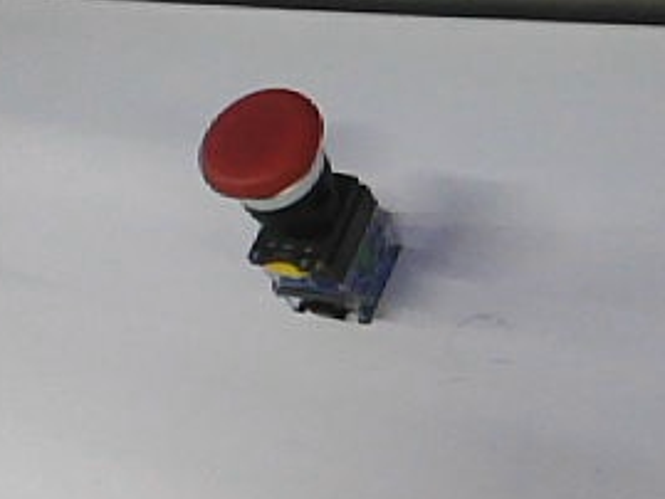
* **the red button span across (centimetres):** 3.7
